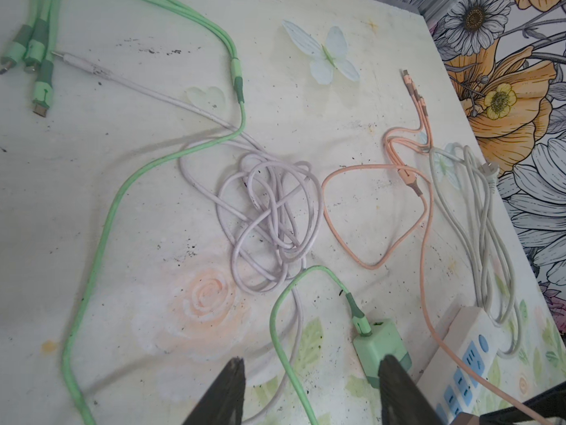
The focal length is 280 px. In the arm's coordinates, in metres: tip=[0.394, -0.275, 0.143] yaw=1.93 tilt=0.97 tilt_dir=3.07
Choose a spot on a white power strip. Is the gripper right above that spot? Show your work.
White power strip: pixel (450, 390)
Spot straight below the gripper: (214, 355)
Gap right in the image: about 0.230 m
Gap up in the image: about -0.037 m
Image right, in the arm's axes = (cos(yaw), sin(yaw)) = (cos(1.93), sin(1.93)) = (-0.352, 0.936)
Image up, in the arm's axes = (-sin(yaw), cos(yaw)) = (-0.936, -0.352)
Move = gap right * image right + gap up * image up = 0.230 * (-0.352, 0.936) + (-0.037) * (-0.936, -0.352) = (-0.046, 0.228) m
Goal = tip + move = (0.394, -0.275) + (-0.046, 0.228) = (0.348, -0.047) m
Distance to move = sqrt((-0.046)^2 + 0.228^2) = 0.233 m
Lined up (within 0.02 m)? 0.233 >= 0.02, so no
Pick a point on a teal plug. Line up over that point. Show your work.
Teal plug: pixel (379, 341)
Spot straight below the gripper: (214, 355)
Gap right in the image: about 0.137 m
Gap up in the image: about 0.007 m
Image right, in the arm's axes = (cos(yaw), sin(yaw)) = (cos(1.93), sin(1.93)) = (-0.352, 0.936)
Image up, in the arm's axes = (-sin(yaw), cos(yaw)) = (-0.936, -0.352)
Move = gap right * image right + gap up * image up = 0.137 * (-0.352, 0.936) + 0.007 * (-0.936, -0.352) = (-0.055, 0.126) m
Goal = tip + move = (0.394, -0.275) + (-0.055, 0.126) = (0.339, -0.149) m
Distance to move = sqrt((-0.055)^2 + 0.126^2) = 0.137 m
Lined up before moving (within 0.02 m)? 0.137 >= 0.02, so no
